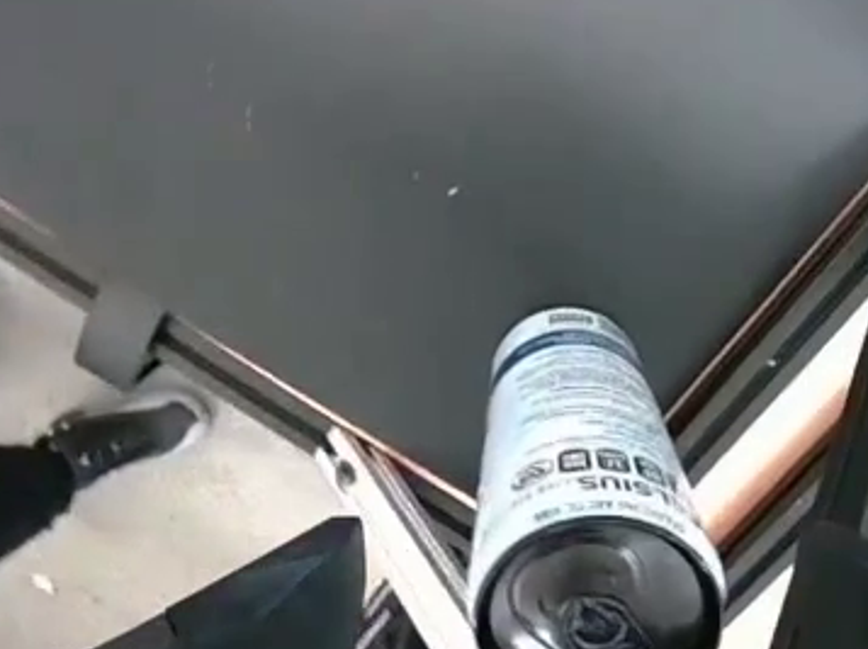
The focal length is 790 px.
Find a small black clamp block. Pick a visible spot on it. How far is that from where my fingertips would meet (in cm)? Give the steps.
Where the fingertips would meet: at (584, 541), depth: about 10.9 cm
Small black clamp block: at (125, 319), depth: about 30.9 cm
Ahead = object depth - fingertip depth = 30.9 - 10.9 = 20.0 cm
Right of the fingertips: about -16.1 cm
Down from the fingertips: about -5.3 cm
Straight-line distance = sqrt(ahead^2 + right^2 + down^2) = sqrt(20.0^2 + (-16.1)^2 + (-5.3)^2) = 26.2 cm
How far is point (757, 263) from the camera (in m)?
0.29
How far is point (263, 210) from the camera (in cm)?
29.2
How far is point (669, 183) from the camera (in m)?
0.28
